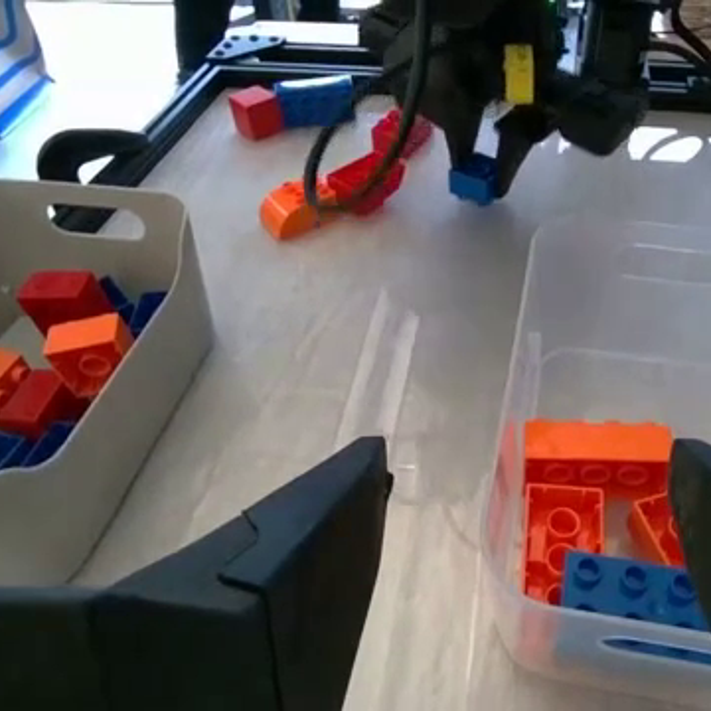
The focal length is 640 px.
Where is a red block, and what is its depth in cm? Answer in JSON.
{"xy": [255, 105], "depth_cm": 51.9}
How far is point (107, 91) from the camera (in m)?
2.56
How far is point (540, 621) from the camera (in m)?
0.19
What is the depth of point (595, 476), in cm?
26.9
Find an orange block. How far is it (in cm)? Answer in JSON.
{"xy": [87, 344], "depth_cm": 29.6}
